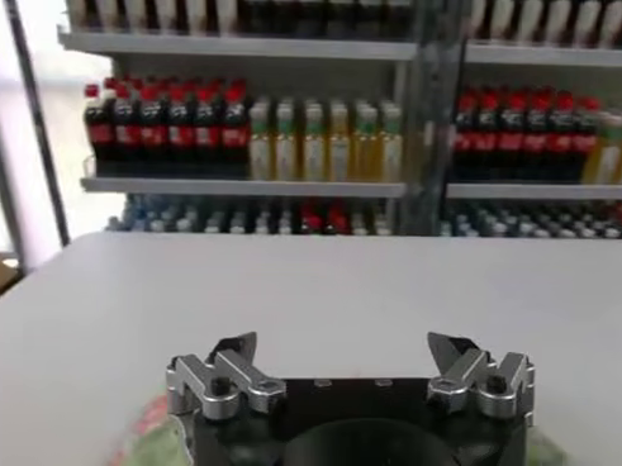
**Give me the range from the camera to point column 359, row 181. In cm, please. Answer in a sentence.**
The estimated depth of point column 359, row 181 from the camera is 117 cm.

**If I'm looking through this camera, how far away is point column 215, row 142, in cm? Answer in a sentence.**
From the lens, point column 215, row 142 is about 112 cm away.

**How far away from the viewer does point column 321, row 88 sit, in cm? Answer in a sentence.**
Point column 321, row 88 appears at a camera distance of 136 cm.

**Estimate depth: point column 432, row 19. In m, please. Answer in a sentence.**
The distance from the camera to point column 432, row 19 is 0.97 m.

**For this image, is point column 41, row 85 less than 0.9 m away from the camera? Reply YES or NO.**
NO

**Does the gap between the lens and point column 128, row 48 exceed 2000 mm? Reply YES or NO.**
NO

